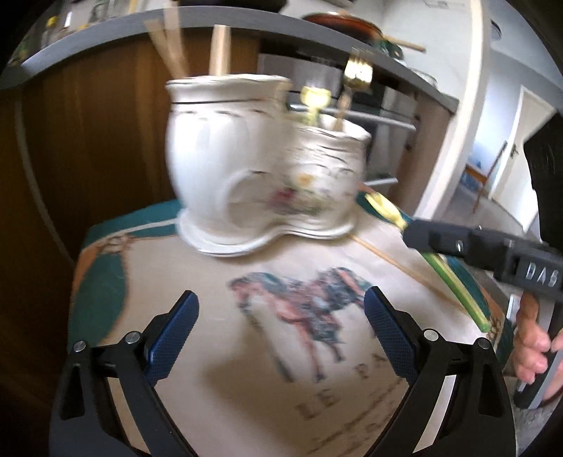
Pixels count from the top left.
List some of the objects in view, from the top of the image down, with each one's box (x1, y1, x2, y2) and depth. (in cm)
gold fork: [332, 48, 373, 131]; 18.5 cm
silver oven: [258, 54, 417, 193]; 53.6 cm
white ceramic utensil holder: [166, 75, 370, 256]; 13.6 cm
green yellow plastic utensil: [300, 86, 331, 127]; 19.2 cm
wooden stick: [348, 234, 467, 314]; 19.7 cm

